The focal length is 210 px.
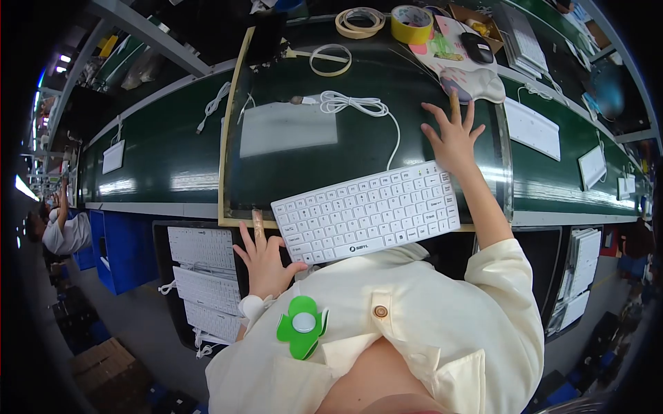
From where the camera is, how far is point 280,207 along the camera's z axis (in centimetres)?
34.2

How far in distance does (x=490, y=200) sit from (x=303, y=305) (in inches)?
12.19

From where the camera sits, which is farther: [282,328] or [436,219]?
[436,219]

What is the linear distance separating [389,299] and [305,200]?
200 millimetres

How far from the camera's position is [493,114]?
334 mm

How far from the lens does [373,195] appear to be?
1.083ft

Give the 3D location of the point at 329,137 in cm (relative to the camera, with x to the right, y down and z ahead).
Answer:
(-2.8, -15.6, 44.1)

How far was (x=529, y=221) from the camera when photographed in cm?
41.6

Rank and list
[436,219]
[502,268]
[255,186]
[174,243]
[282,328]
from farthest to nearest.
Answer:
1. [174,243]
2. [255,186]
3. [436,219]
4. [502,268]
5. [282,328]

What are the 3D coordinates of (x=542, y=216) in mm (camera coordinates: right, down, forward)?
(571, 18, 407)

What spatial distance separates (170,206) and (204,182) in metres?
0.176

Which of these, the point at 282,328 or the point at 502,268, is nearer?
the point at 282,328

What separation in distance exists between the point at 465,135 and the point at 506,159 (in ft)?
0.443

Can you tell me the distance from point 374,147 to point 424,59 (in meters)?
0.219

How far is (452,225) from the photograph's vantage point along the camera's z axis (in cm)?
33.0

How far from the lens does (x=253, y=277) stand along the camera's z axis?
305 millimetres

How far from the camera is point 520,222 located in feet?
1.366

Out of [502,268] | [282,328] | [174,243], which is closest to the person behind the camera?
[282,328]

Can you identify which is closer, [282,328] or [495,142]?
[282,328]

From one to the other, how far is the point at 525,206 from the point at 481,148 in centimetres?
25.7

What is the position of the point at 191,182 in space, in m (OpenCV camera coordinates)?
(-0.428, -0.078, 0.492)

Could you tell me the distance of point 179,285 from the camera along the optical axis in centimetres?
54.8

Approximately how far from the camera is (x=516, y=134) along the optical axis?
0.404 meters
